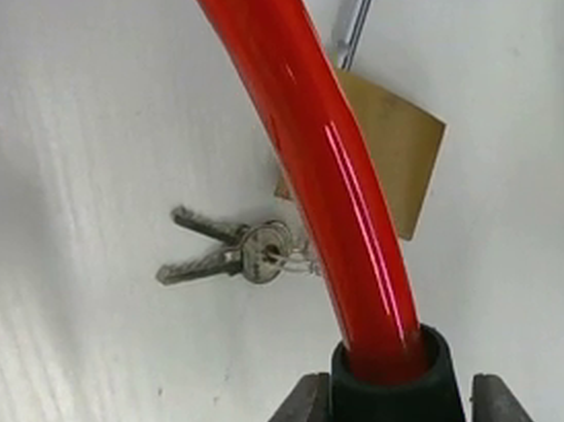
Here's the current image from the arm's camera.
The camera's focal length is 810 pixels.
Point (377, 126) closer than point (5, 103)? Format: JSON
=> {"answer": false}
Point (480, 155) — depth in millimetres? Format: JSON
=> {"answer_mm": 319}
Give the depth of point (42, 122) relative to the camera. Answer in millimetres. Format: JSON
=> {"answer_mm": 228}
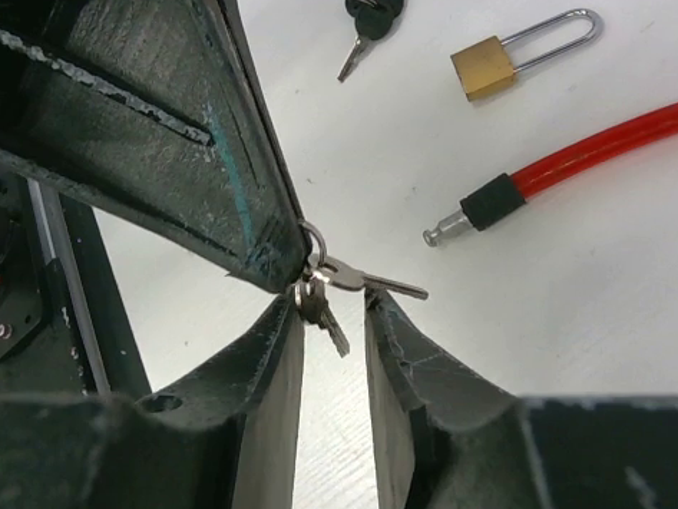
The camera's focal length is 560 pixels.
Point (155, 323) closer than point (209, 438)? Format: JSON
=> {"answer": false}
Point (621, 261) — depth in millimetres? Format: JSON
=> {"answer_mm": 231}
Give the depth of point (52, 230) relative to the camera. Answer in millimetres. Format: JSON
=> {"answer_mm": 430}
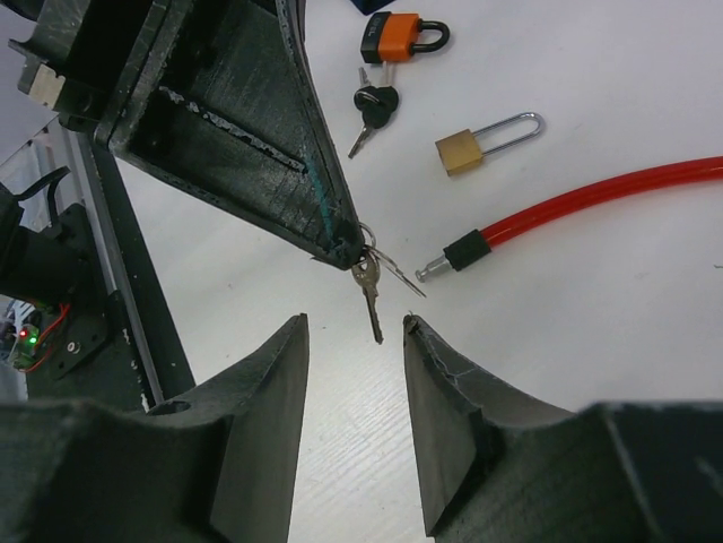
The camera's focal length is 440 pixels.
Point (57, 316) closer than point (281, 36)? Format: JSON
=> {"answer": false}
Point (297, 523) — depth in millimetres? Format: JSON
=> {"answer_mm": 262}
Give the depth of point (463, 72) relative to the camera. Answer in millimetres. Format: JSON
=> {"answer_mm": 347}
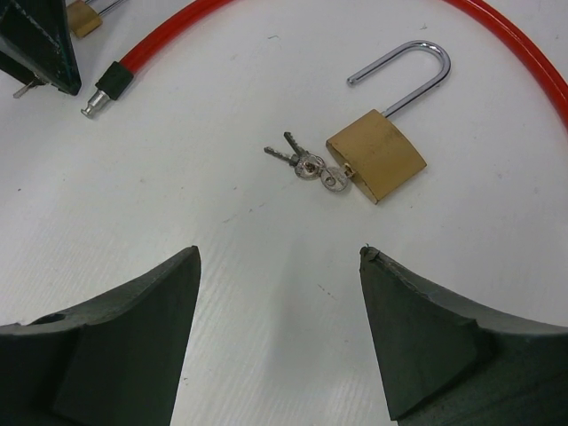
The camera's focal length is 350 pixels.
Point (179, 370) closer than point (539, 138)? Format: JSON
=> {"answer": true}
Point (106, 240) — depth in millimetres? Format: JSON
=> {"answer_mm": 245}
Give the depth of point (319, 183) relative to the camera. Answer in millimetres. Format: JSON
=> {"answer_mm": 250}
